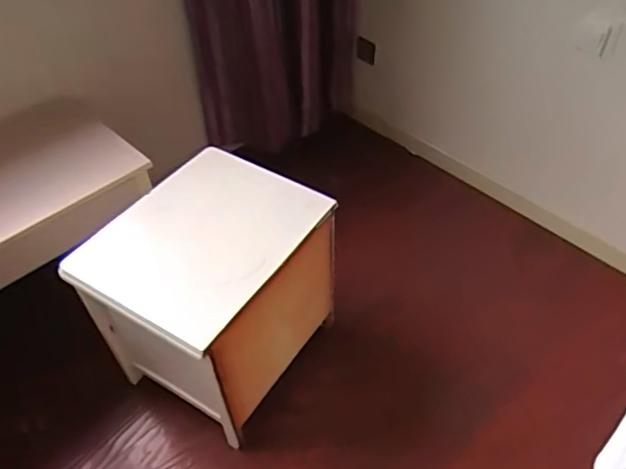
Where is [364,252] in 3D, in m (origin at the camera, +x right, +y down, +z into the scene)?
(0.188, 0.065, 1.971)

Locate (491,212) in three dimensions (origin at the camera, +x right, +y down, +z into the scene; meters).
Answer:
(0.699, -0.088, 2.083)

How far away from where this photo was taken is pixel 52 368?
5.420 ft

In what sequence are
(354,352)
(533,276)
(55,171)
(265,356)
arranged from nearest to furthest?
(265,356) < (55,171) < (354,352) < (533,276)

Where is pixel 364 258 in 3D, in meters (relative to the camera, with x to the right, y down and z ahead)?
(0.187, 0.088, 1.963)

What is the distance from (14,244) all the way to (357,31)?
1.274 m

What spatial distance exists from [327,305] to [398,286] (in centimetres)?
57.0

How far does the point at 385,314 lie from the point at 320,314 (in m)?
0.512

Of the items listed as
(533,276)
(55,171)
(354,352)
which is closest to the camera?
(55,171)

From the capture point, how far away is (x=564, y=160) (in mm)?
2066

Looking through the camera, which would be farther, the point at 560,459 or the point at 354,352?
the point at 354,352

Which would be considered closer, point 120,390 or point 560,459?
point 560,459

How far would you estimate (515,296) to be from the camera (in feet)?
6.445

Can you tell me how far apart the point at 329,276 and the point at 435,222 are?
852mm

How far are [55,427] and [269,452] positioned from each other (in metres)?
0.752

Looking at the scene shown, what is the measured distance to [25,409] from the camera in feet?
5.518

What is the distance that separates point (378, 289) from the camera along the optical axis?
1932mm

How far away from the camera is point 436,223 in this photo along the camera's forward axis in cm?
208.3

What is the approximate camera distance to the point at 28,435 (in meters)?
1.715

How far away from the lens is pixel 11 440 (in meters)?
1.711

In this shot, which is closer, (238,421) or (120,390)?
(238,421)

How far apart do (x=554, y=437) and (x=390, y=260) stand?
32.10 inches

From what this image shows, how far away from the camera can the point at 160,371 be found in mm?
1374
